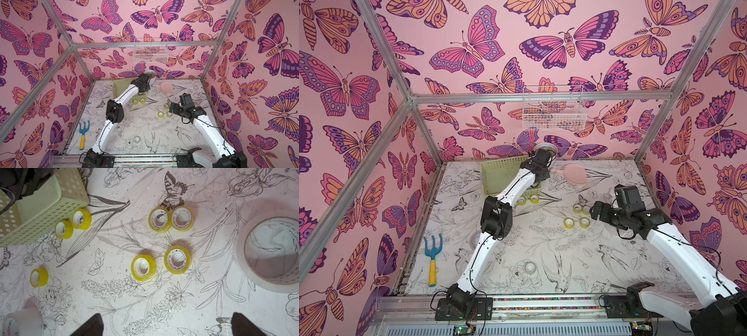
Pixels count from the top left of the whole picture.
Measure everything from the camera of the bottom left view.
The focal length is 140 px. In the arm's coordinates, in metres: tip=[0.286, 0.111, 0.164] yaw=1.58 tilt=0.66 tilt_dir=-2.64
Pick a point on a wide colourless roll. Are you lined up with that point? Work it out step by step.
Wide colourless roll: pixel (283, 250)
Spot straight below the gripper: (198, 285)
Offset right in the picture ≈ 0.129 m
Offset up in the picture ≈ 0.056 m
Picture right, in the arm's axes = (cos(yaw), sin(yaw)) = (cos(1.58), sin(1.58)) = (-0.009, 1.000)
Picture up, in the arm's axes = (-sin(yaw), cos(yaw)) = (-1.000, -0.009)
Move = offset right · picture right + offset up · picture up = 0.129 · (-0.009, 1.000) + 0.056 · (-1.000, -0.009) = (-0.057, 0.128) m
Target = tip + move = (0.286, 0.111) + (-0.057, 0.128) = (0.229, 0.239) m
Length of the move = √((-0.057)² + 0.128²) = 0.140 m
Lined up (within 0.02 m)? 0.140 ≥ 0.02, so no
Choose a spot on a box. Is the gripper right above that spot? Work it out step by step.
Box: pixel (43, 216)
Spot straight below the gripper: (198, 285)
Offset right in the picture ≈ -0.333 m
Offset up in the picture ≈ 0.131 m
Picture right, in the arm's axes = (cos(yaw), sin(yaw)) = (cos(1.58), sin(1.58)) = (-0.009, 1.000)
Picture up, in the arm's axes = (-sin(yaw), cos(yaw)) = (-1.000, -0.009)
Move = offset right · picture right + offset up · picture up = -0.333 · (-0.009, 1.000) + 0.131 · (-1.000, -0.009) = (-0.128, -0.334) m
Target = tip + move = (0.286, 0.111) + (-0.128, -0.334) = (0.158, -0.223) m
Length of the move = √((-0.128)² + (-0.334)²) = 0.358 m
Lined up (within 0.02 m)? 0.358 ≥ 0.02, so no
